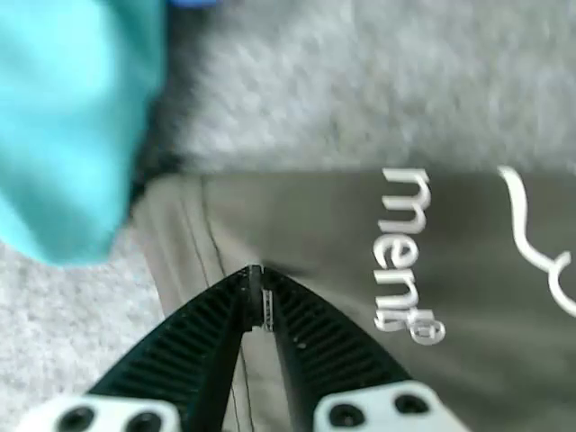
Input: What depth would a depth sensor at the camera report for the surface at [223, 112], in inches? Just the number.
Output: 5.1
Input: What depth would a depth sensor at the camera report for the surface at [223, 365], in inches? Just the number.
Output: 3.8
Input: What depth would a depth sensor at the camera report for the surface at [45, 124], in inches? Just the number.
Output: 4.8
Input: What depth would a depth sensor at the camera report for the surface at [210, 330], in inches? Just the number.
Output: 3.9
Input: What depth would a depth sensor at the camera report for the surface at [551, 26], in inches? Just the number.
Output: 4.5
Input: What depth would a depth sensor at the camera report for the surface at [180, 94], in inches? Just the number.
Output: 5.0
